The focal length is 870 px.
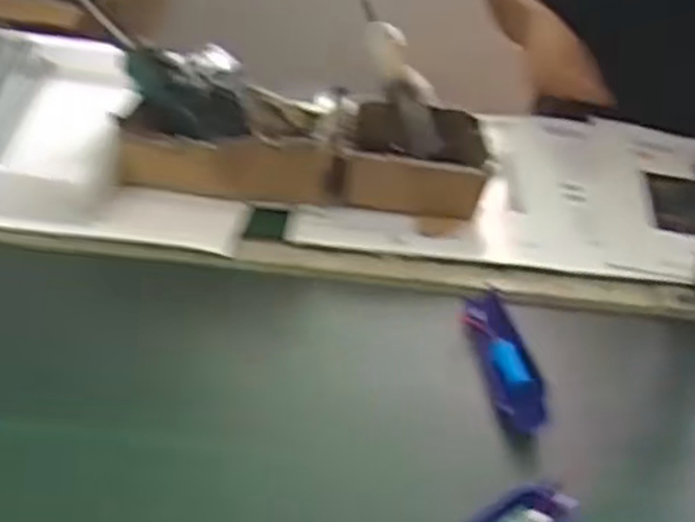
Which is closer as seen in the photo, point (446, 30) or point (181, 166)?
point (181, 166)

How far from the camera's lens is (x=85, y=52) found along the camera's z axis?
1137 mm

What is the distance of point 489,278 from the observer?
790 mm

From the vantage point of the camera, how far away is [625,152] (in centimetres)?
106.9

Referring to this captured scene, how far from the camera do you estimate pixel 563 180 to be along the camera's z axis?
3.312 ft

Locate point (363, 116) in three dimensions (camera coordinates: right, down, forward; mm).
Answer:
(18, -165, 994)

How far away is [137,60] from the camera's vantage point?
3.014 ft

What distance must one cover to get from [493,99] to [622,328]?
0.683 m

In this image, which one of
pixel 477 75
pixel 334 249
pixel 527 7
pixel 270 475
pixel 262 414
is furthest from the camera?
pixel 477 75

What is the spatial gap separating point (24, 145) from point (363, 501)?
1.843 feet

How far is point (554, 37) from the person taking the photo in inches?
47.43

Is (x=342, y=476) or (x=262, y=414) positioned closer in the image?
(x=342, y=476)

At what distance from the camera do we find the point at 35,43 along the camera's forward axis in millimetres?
1103

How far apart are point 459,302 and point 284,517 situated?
11.50 inches

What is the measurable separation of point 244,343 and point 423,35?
0.819 m

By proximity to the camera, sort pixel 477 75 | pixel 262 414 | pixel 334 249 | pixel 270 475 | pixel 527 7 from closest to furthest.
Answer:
pixel 270 475 < pixel 262 414 < pixel 334 249 < pixel 527 7 < pixel 477 75

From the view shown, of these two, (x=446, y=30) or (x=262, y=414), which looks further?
(x=446, y=30)

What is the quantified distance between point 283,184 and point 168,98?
172mm

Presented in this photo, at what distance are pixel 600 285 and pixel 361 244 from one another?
0.225 m

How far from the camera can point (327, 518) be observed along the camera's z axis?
544 millimetres

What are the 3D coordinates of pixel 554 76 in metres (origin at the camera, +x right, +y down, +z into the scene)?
(0.295, -0.262, 1.220)

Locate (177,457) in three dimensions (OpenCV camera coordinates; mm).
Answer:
(-108, 125, 556)

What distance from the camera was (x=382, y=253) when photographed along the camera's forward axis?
32.14 inches
